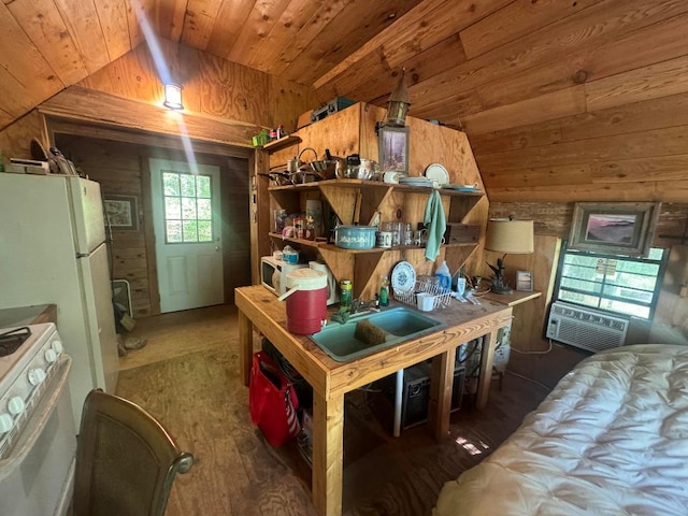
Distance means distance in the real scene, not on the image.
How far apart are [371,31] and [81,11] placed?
154 cm

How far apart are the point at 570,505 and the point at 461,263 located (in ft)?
5.48

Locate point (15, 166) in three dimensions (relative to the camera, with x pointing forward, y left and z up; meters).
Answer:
(1.37, 1.57, 0.44)

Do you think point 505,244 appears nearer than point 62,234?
No

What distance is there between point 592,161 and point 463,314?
1.32 m

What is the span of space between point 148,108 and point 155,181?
166 cm

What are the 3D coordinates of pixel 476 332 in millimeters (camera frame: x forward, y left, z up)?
(1760, -813, -457)

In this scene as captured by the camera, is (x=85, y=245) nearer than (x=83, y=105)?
Yes

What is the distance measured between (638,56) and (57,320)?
3.11 m

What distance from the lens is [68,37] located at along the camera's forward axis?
1.42m

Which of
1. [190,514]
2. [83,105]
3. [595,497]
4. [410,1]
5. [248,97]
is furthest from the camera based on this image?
[248,97]

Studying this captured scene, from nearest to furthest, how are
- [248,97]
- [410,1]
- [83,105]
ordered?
[410,1] < [83,105] < [248,97]

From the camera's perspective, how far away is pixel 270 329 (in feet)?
5.31

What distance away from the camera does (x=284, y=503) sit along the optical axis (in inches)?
55.6

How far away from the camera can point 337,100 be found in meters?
1.86

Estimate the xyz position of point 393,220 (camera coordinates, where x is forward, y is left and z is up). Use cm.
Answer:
(198, -34, 26)

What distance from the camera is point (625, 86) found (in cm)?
147

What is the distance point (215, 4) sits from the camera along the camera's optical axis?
5.58ft

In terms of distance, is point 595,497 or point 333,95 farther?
point 333,95

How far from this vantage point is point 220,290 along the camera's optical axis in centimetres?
422

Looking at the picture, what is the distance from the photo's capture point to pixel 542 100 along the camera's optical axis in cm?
172

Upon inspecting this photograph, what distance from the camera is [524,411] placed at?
208 cm

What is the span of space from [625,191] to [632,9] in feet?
3.75
